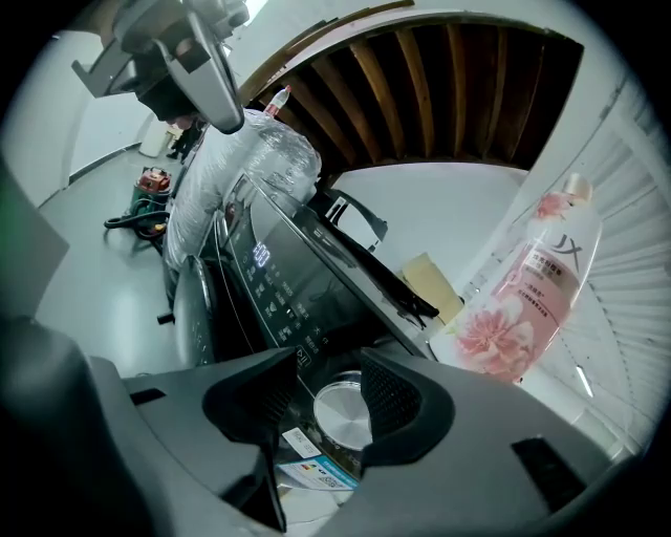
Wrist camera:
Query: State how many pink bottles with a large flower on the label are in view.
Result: one
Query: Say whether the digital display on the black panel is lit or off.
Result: lit
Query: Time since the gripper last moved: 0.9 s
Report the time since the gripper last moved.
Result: 0.9 s
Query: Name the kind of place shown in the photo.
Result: indoor room
Query: Tell me: the round silver dial at 341,413 or the lit control panel at 282,282, which is nearer the camera?
Result: the round silver dial
